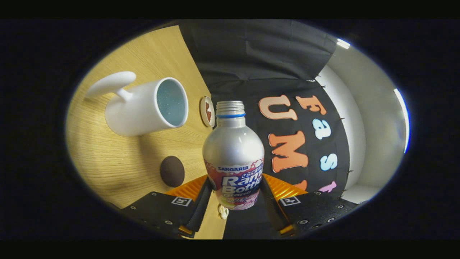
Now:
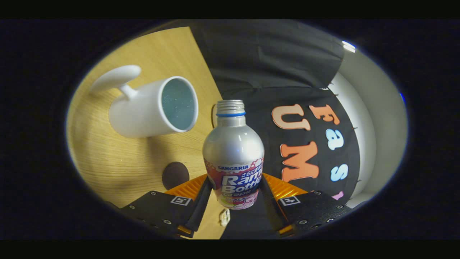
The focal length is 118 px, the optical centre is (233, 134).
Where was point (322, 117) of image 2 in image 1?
[309, 107]
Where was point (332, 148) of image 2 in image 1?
[319, 137]
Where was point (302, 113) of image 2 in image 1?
[288, 104]
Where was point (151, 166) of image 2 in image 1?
[149, 162]
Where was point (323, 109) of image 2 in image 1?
[310, 100]
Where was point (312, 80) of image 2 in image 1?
[299, 73]
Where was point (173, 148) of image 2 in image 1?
[166, 143]
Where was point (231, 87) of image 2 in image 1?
[217, 80]
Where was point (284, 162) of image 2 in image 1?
[273, 152]
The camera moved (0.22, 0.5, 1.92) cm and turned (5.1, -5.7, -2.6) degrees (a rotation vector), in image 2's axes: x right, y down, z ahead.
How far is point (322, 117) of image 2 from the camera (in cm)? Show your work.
Match in image 1: (309, 107)
Lens distortion: too large to triangulate
Depth ≈ 80.3 cm
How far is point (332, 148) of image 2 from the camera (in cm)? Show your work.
Match in image 1: (319, 137)
Lens distortion: too large to triangulate
Depth ≈ 71.5 cm
